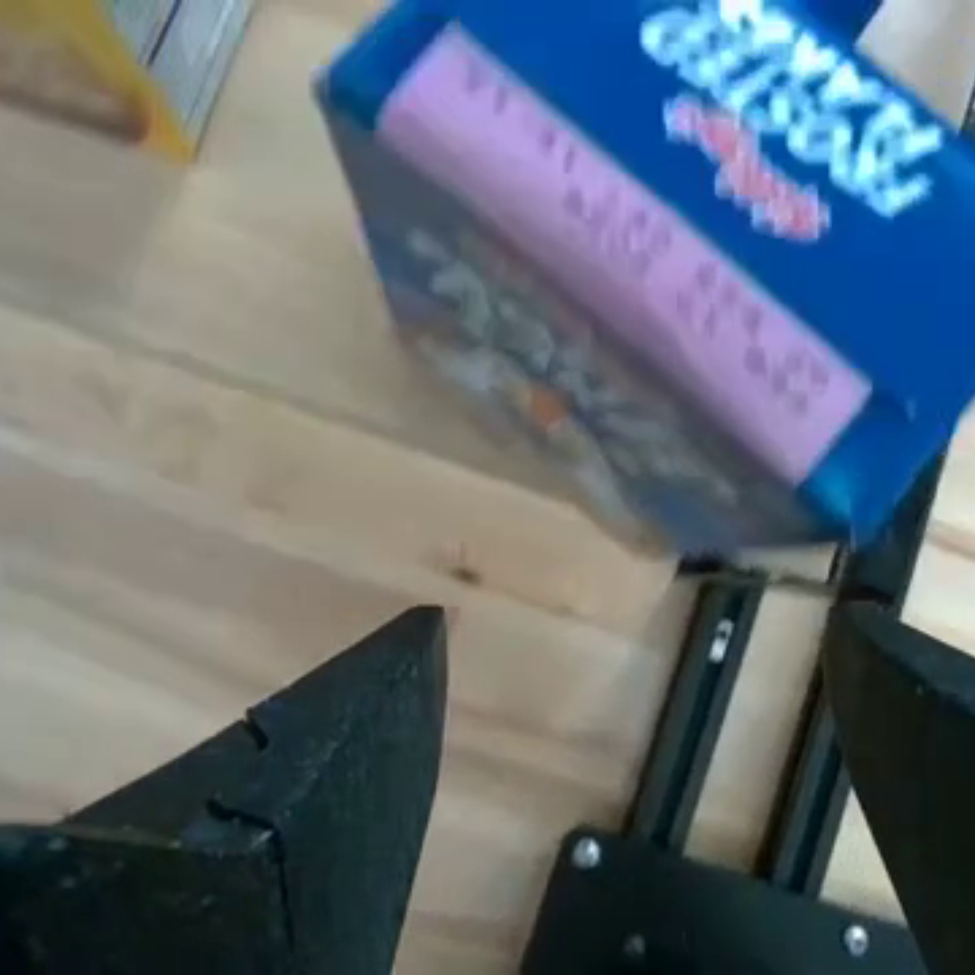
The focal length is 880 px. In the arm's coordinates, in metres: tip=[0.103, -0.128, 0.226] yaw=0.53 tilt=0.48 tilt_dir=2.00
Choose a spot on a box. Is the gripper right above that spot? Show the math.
Box: at (109, 66)
Spot straight below the gripper: (560, 605)
Gap right in the picture ≈ -0.096 m
Gap up in the picture ≈ 0.106 m
Picture right, in the arm's axes = (cos(yaw), sin(yaw)) = (cos(0.53), sin(0.53)) = (0.863, 0.506)
Picture up, in the arm's axes = (-sin(yaw), cos(yaw)) = (-0.506, 0.863)
Move = gap right × picture right + gap up × picture up = -0.096 × (0.863, 0.506) + 0.106 × (-0.506, 0.863) = (-0.136, 0.043) m
New position = tip + move = (0.103, -0.128) + (-0.136, 0.043) = (-0.033, -0.085) m
Distance to move = √((-0.136)² + 0.043²) = 0.143 m
Lined up (within 0.02 m)? 0.143 ≥ 0.02, so no
